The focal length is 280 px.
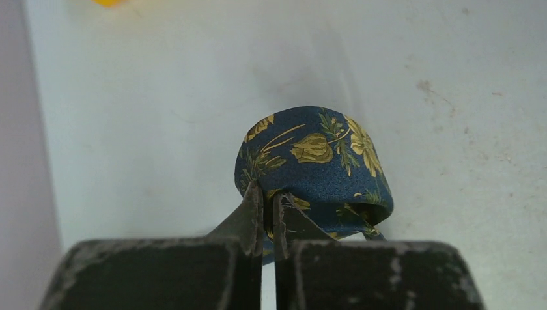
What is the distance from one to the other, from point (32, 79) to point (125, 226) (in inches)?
11.42

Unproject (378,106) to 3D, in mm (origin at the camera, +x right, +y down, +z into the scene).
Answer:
(100, -46, 266)

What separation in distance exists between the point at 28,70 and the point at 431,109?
1.859ft

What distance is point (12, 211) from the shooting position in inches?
16.17

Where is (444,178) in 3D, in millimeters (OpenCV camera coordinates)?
(152, 21, 246)

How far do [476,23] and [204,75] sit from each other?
0.28 m

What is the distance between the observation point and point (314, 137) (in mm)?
142

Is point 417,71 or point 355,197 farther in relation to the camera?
point 417,71

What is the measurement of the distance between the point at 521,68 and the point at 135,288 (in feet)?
1.02

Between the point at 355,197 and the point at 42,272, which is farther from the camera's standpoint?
the point at 42,272

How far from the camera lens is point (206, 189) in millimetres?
325

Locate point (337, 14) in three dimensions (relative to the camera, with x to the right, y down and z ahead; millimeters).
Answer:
(65, -142, 280)

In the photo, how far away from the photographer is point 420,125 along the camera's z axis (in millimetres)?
253

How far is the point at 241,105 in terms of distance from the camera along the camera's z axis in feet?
1.03

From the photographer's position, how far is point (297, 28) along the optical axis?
29.4 cm

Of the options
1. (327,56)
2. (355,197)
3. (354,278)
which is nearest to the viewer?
(354,278)

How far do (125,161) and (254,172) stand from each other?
290mm

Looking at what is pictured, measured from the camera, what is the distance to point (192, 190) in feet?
1.09

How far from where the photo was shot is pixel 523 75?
0.750ft

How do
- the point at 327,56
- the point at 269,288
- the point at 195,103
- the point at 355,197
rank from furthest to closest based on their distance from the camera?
the point at 195,103
the point at 327,56
the point at 355,197
the point at 269,288

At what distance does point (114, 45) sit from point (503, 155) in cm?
45.9

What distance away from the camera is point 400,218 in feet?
0.84
